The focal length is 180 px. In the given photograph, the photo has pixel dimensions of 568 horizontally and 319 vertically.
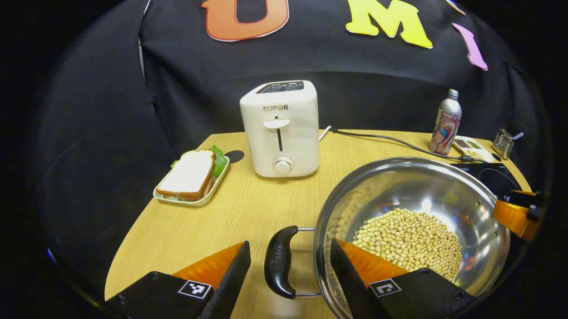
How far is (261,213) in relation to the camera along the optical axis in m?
0.24

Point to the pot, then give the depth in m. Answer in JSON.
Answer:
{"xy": [439, 189], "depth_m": 0.181}

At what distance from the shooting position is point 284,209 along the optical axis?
9.50 inches

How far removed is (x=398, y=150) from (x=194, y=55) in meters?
0.65

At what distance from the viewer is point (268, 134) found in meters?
0.25

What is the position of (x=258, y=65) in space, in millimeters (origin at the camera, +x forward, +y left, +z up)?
(463, 78, 320)

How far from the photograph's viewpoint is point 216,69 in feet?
1.50

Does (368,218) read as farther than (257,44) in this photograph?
No

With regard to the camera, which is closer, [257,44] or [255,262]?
[255,262]

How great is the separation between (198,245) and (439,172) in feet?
1.16

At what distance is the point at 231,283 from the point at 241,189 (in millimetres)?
205

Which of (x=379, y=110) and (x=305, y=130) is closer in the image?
(x=305, y=130)

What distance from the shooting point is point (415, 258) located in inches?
5.26

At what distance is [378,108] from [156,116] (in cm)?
74.7

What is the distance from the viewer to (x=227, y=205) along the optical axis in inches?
10.08

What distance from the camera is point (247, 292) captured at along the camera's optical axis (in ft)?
0.45

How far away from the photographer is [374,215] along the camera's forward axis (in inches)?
7.89

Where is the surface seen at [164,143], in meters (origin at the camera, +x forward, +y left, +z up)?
(0.518, 0.418, 0.072)
